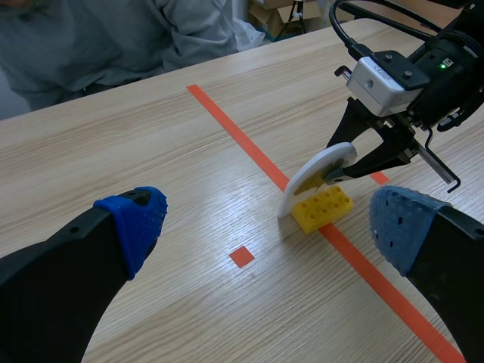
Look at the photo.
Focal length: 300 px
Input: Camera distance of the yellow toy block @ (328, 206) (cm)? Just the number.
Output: 33.4
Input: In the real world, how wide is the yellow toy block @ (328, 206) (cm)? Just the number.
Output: 3.5
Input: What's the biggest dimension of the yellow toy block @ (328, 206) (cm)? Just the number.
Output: 6.7
